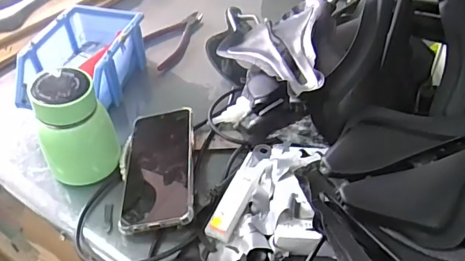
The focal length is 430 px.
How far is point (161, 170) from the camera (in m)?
0.479
